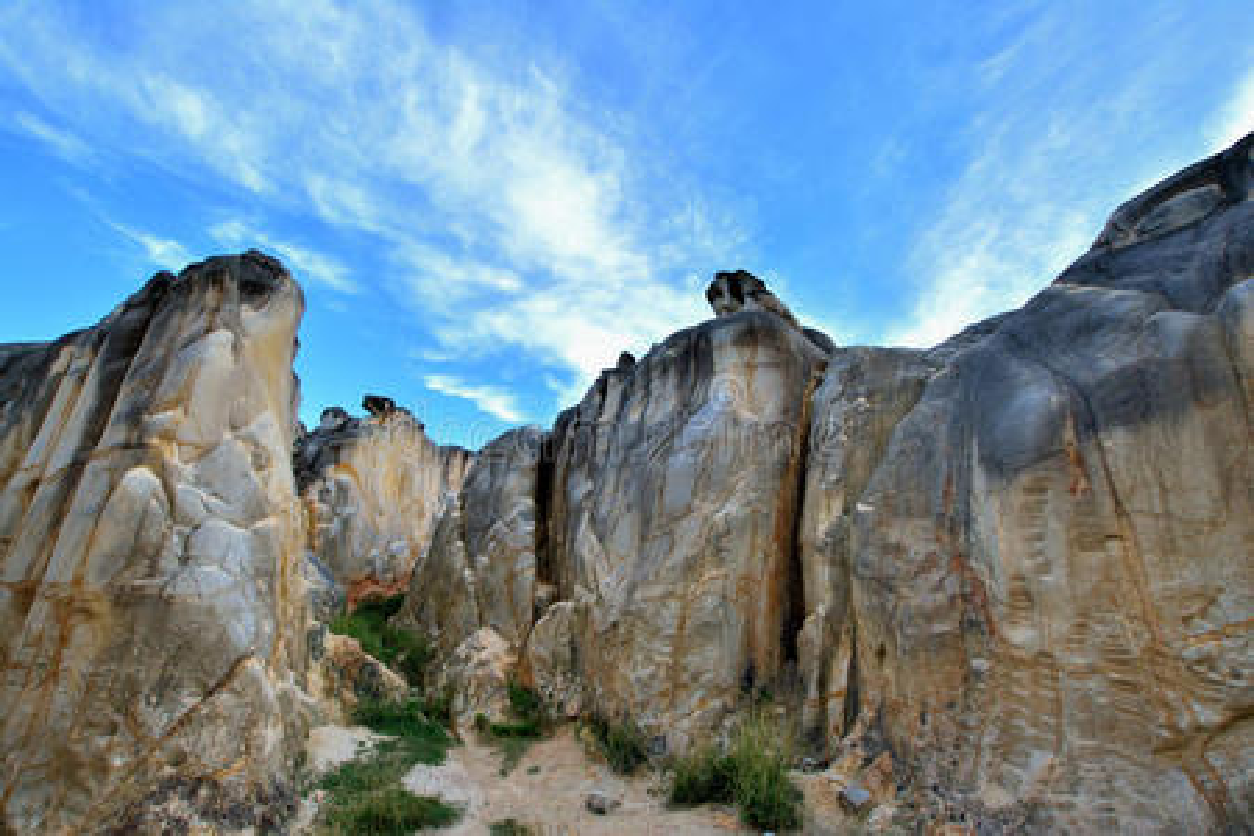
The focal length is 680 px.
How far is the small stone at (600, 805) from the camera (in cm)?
684.8
